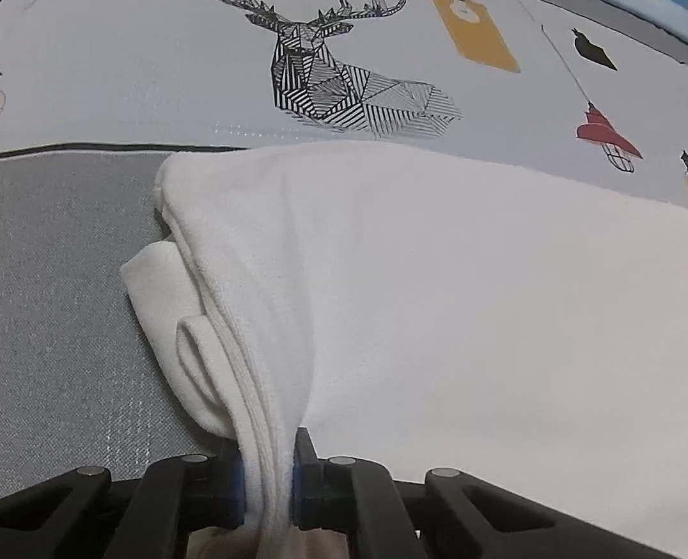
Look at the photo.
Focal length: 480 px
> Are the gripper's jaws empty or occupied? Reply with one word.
Occupied
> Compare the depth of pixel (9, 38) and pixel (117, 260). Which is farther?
pixel (9, 38)
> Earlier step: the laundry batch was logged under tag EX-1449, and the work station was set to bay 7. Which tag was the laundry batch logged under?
EX-1449
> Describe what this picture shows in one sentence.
A black gripper is pinching the edge of a piece of white fabric lying on a grey surface, next to a light printed covering with a geometric deer drawing on it.
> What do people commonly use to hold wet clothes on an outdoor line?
Clothes pegs
